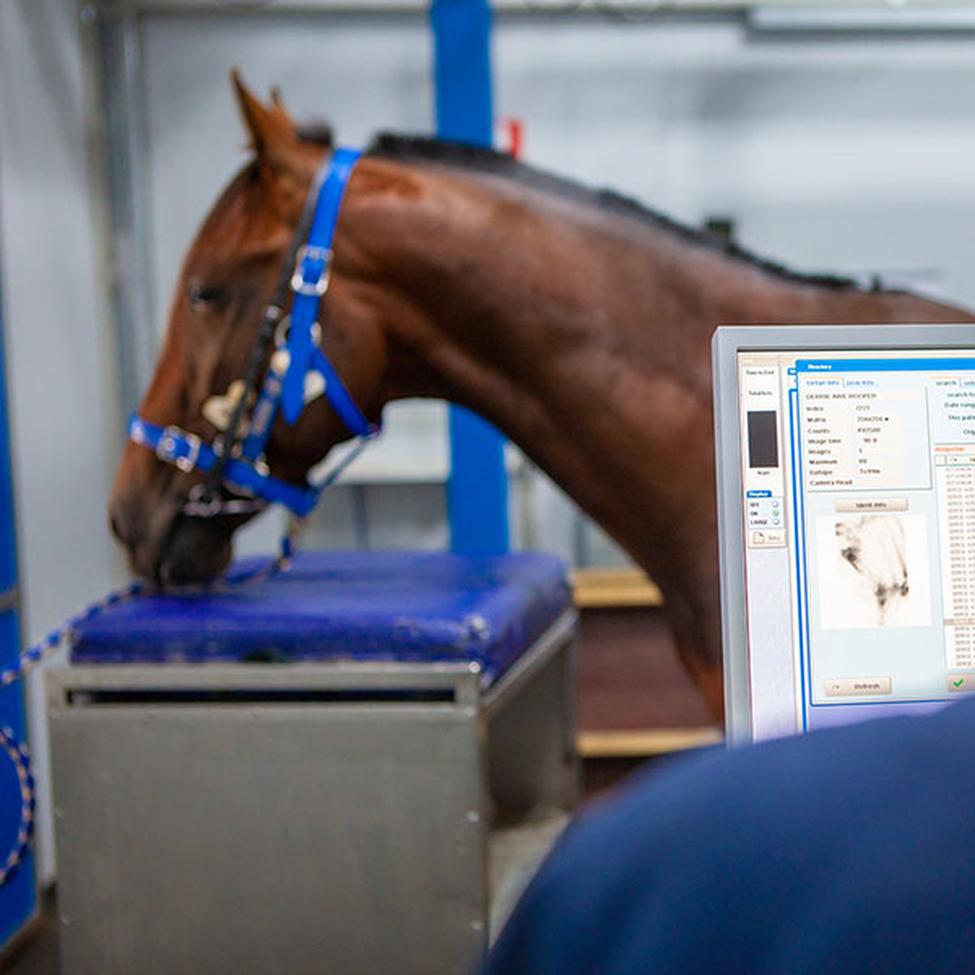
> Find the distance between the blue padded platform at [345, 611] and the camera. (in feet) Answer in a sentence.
The scene depth at the blue padded platform at [345, 611] is 6.5 feet.
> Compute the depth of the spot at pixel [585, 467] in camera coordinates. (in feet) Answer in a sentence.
The distance from the camera to the spot at pixel [585, 467] is 7.0 feet.
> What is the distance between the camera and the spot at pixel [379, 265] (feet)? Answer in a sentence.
The distance from the camera to the spot at pixel [379, 265] is 7.0 feet.
